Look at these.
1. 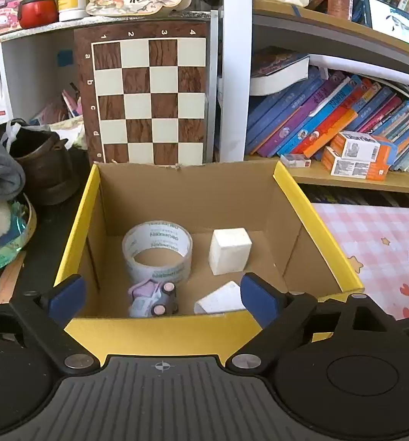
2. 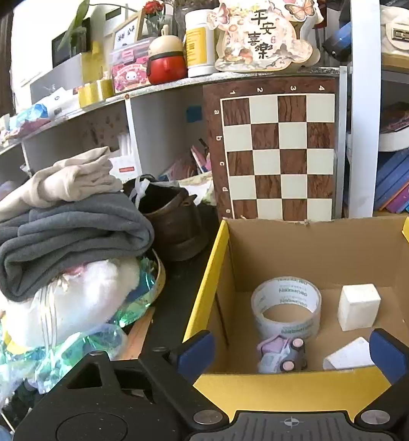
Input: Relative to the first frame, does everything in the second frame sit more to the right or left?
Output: right
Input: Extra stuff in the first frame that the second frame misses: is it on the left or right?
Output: right
